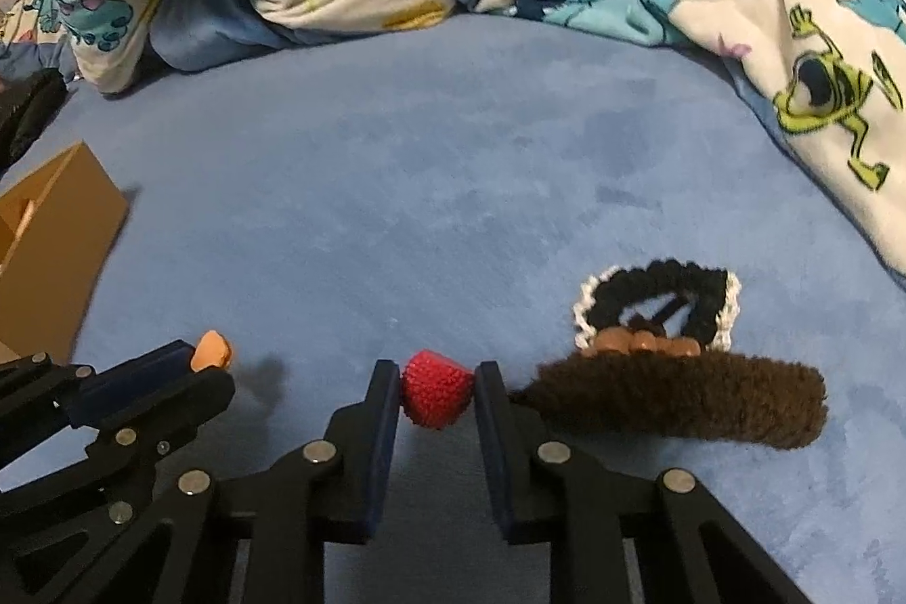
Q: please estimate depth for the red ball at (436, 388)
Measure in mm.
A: 118mm
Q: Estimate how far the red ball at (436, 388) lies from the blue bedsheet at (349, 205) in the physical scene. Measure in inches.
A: 6in
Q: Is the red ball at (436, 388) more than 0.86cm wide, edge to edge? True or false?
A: true
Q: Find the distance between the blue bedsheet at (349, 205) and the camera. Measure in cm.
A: 24cm
